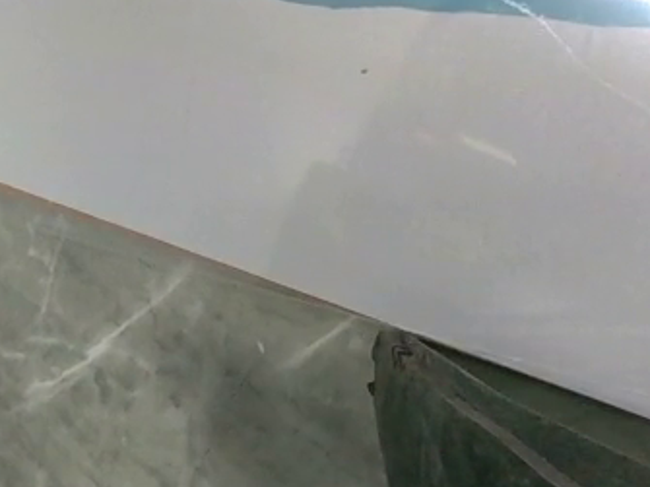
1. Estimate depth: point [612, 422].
Its depth is about 0.137m.
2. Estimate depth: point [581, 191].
Its depth is about 0.136m.
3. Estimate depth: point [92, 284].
Its depth is about 0.198m.
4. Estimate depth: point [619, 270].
Its depth is about 0.134m.
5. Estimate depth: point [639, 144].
Its depth is about 0.131m.
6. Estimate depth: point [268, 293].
Its depth is about 0.170m.
